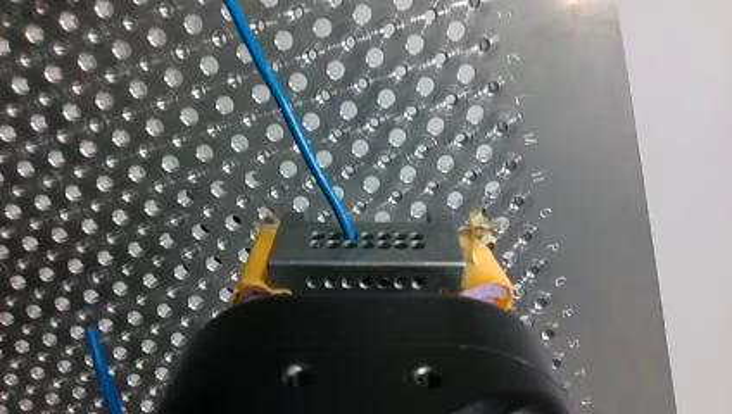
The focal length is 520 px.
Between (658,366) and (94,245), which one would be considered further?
(658,366)

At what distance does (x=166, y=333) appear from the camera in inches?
12.24

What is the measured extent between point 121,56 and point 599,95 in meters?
0.24

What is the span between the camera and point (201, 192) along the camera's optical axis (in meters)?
0.28

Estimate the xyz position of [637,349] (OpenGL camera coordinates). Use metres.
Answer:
(0.167, -0.079, -0.324)

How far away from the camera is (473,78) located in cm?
25.7

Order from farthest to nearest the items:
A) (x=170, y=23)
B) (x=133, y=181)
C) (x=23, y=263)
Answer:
(x=23, y=263) > (x=133, y=181) > (x=170, y=23)

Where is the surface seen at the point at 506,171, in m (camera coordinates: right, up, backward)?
(0.073, 0.026, -0.275)

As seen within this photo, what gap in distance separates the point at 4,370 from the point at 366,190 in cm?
25.8

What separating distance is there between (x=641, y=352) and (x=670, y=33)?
18.7 cm

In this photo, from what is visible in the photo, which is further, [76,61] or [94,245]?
[94,245]

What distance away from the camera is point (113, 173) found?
280 millimetres

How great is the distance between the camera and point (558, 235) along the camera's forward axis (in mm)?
293

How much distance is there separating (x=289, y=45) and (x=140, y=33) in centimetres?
7.4

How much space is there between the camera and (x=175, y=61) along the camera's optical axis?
259mm

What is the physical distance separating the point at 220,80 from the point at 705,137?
0.26 meters

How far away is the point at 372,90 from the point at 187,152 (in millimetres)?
102

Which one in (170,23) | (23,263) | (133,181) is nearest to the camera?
(170,23)

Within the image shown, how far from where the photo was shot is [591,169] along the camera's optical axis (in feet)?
0.92

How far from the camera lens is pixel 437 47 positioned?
0.25 m

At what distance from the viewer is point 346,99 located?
10.32 inches

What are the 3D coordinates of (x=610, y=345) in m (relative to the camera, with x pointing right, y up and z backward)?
(0.150, -0.077, -0.323)

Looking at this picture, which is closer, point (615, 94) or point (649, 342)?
point (615, 94)
